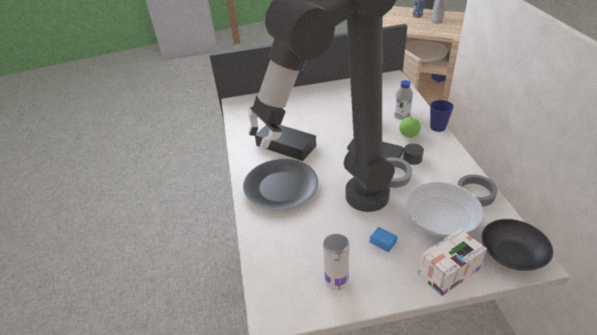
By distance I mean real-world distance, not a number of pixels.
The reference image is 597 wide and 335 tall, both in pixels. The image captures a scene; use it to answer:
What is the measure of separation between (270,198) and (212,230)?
3.432 ft

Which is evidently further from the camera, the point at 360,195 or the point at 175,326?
the point at 175,326

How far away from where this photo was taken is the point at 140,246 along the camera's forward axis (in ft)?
6.791

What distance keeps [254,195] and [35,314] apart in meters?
1.325

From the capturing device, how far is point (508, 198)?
152.0 cm

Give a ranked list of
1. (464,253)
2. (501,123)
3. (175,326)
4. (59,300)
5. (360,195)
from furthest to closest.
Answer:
(59,300) → (175,326) → (501,123) → (360,195) → (464,253)

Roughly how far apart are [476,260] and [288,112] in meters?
0.808

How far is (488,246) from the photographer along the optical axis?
98.7cm

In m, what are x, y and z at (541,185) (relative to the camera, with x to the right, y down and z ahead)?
(0.750, 0.056, 1.337)

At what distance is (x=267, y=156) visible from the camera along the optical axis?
130.9 centimetres

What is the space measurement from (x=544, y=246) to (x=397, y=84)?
807mm

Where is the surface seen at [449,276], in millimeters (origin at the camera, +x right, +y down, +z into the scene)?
(305, 220, 870)

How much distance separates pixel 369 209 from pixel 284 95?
17.42 inches

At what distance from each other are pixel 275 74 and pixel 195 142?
202.4 centimetres

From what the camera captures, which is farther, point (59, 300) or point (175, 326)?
point (59, 300)

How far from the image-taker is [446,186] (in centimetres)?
110.1

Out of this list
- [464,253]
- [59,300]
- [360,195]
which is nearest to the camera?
[464,253]

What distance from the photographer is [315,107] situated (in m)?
1.502

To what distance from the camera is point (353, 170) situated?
3.497 ft

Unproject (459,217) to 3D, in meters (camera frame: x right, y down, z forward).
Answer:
(0.399, 0.124, 1.070)

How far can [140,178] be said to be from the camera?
2464mm

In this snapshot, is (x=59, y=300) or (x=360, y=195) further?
(x=59, y=300)

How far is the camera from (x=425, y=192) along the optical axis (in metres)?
1.107
